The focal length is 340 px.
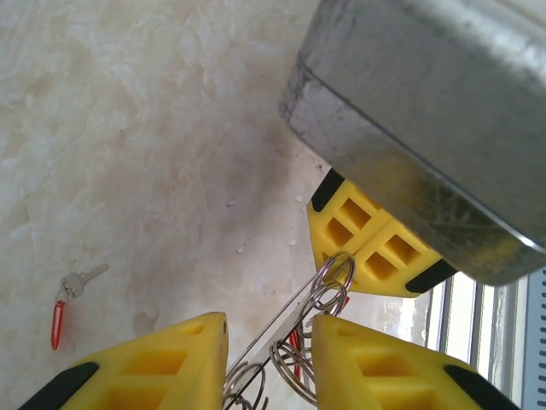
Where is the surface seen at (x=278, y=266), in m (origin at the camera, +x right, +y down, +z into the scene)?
(0.012, 0.060, 0.347)

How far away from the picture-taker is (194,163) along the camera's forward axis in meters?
0.374

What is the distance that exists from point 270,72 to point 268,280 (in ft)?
0.775

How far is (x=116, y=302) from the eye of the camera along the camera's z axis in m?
0.351

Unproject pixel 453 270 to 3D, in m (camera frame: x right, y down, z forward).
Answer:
(0.058, 0.020, 0.105)

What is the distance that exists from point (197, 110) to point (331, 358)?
0.361 m

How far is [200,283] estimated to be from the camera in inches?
13.75

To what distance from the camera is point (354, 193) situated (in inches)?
4.46

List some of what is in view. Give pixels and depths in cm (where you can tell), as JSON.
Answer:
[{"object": "grey metal block", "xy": [426, 111], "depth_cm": 3.6}, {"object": "table", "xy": [171, 222], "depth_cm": 36.4}, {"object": "wire", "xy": [280, 313]}]

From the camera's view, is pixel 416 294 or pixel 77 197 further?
pixel 77 197

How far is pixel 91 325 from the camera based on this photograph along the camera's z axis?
34.9 centimetres

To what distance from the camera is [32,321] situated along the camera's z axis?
1.160ft

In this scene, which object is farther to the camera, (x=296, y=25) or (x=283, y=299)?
(x=296, y=25)

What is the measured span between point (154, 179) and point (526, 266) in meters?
0.372

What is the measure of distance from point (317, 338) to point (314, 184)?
0.284 m

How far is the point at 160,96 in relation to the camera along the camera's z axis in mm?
393

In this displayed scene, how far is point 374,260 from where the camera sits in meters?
0.127

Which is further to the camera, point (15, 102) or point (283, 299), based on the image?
point (15, 102)
